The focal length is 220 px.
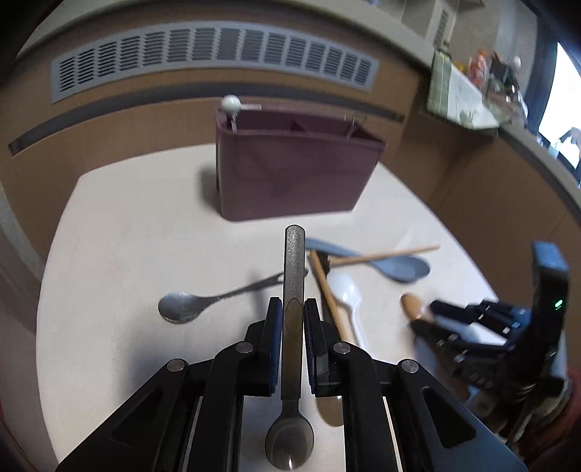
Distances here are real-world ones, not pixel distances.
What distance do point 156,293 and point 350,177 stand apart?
0.236 metres

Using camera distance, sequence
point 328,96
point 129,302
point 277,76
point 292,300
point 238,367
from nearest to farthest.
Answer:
point 238,367
point 292,300
point 129,302
point 277,76
point 328,96

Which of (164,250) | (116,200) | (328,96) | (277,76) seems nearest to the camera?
(164,250)

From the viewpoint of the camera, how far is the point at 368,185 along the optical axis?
364 mm

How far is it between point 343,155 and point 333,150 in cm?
1.6

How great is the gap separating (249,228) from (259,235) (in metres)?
0.014

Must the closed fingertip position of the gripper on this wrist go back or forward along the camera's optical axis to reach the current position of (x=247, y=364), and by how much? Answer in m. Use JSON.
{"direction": "back", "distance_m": 0.058}

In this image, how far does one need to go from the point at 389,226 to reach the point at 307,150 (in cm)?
17.2

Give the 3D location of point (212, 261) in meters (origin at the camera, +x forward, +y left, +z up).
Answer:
(0.201, 0.073, -0.015)

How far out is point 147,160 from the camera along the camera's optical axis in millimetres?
289

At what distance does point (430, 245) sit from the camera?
11.57 inches

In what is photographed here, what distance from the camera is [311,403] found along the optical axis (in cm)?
13.4

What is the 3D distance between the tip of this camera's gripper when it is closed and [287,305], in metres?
0.011

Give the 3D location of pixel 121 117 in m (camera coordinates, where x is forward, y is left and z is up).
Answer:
(0.231, 0.266, 0.201)

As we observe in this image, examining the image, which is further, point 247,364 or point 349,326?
point 349,326

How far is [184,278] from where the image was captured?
18.2 cm

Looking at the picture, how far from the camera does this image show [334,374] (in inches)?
2.75

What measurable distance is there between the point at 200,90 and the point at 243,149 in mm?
213

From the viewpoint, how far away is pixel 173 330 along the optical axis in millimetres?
149

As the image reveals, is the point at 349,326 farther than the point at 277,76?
No

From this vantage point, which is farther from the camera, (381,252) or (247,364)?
(381,252)

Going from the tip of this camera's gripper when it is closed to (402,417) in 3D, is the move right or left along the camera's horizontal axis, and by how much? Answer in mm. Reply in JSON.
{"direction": "right", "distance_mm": 34}

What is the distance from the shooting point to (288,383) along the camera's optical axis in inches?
4.00

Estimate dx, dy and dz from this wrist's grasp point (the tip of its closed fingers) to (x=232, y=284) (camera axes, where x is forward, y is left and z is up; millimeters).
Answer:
(59, 51, 1)

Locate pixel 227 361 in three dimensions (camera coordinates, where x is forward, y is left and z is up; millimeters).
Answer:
(68, 22, -40)

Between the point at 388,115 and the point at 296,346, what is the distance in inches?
21.55

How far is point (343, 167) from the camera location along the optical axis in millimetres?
229
